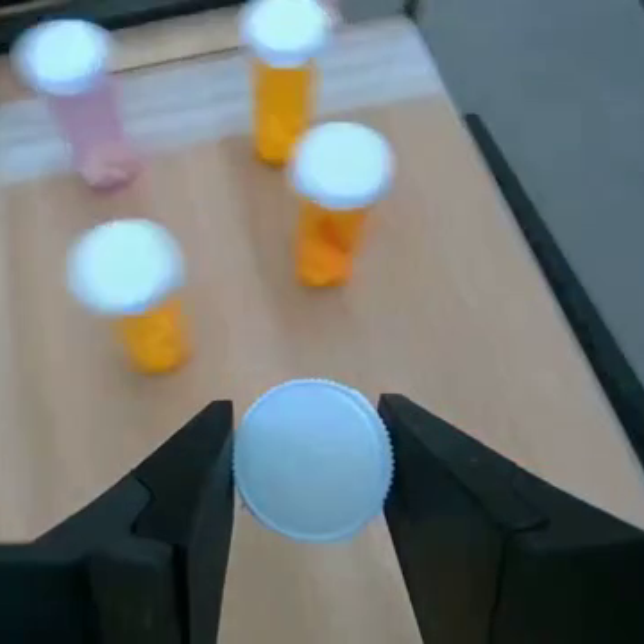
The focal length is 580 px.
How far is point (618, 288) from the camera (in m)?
1.304
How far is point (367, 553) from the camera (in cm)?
17.7
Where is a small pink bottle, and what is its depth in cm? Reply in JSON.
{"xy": [61, 52], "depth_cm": 18.1}
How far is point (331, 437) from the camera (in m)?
0.093
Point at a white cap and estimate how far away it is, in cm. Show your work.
Location: (312, 437)
Edges: (313, 380), (313, 541)
Size in pixels = 541 − 380 = 161 px
True size ≈ 2.5 cm
Distance from the camera = focal length × true size ÷ size in pixels = 580 × 2.5 ÷ 161 = 9.0 cm
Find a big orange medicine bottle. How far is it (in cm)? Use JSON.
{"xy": [296, 33], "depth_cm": 18.5}
